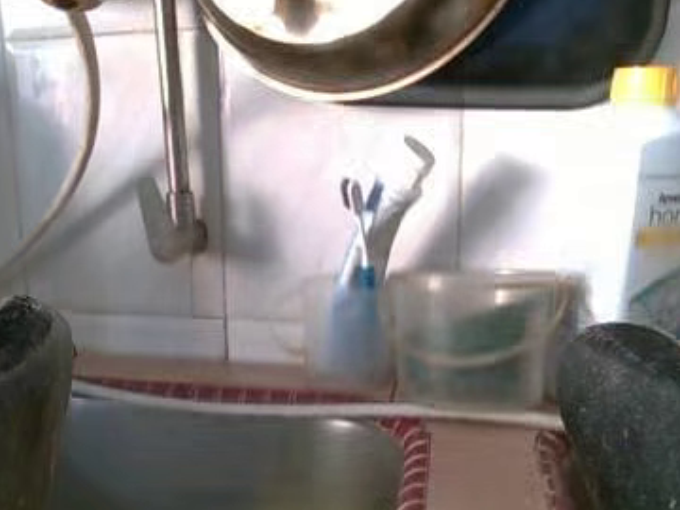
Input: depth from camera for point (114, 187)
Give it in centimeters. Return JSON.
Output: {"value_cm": 63.9}
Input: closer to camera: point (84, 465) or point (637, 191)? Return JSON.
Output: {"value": "point (637, 191)"}
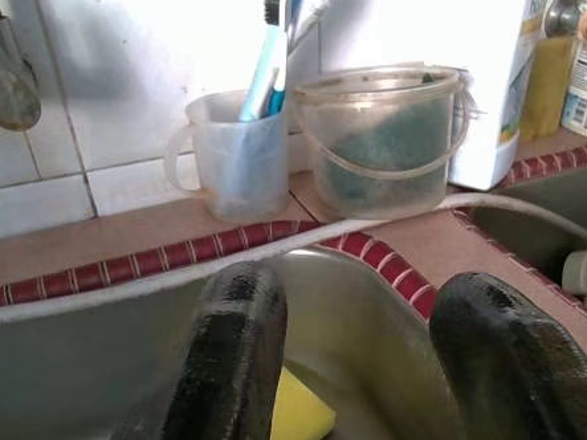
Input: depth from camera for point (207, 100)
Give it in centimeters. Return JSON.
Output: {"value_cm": 39.9}
